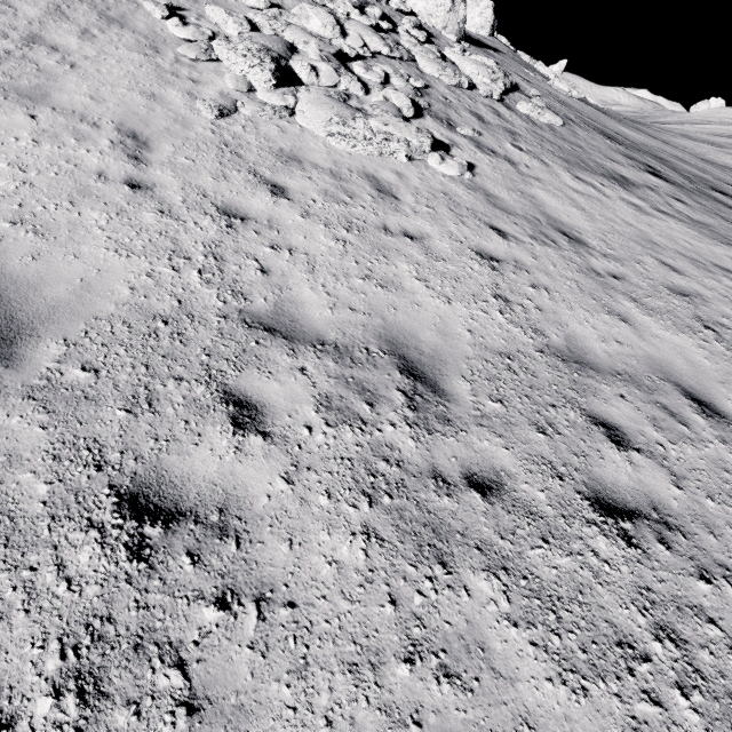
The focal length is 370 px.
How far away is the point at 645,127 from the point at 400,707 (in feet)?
161

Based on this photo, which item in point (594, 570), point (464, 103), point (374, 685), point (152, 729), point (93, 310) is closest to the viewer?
point (152, 729)

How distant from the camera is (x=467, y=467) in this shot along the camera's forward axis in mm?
3545

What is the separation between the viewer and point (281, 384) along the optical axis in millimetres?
3723

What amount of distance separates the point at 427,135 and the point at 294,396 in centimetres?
741

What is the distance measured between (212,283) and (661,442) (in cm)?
572

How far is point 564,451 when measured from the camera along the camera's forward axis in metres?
3.94

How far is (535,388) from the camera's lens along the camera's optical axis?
14.8ft

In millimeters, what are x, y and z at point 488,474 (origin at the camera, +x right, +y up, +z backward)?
(1192, -1047, -3547)

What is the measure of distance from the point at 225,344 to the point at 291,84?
7825 millimetres

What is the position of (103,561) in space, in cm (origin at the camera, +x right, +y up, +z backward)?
(-177, -131, -246)

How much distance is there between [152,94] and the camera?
6.84 m

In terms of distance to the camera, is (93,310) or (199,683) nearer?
(199,683)

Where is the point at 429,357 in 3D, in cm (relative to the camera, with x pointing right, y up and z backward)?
(77, 10, -446)

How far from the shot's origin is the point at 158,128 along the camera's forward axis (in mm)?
6184

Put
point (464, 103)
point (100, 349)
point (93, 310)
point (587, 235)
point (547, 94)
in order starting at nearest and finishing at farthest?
point (100, 349) → point (93, 310) → point (587, 235) → point (464, 103) → point (547, 94)

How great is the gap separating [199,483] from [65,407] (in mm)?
1324

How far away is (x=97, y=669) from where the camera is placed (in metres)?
2.13

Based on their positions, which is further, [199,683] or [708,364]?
[708,364]

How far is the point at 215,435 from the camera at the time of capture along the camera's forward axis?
323cm

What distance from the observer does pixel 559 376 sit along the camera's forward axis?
476cm

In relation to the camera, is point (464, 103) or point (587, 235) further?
point (464, 103)

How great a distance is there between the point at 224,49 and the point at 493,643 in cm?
1147
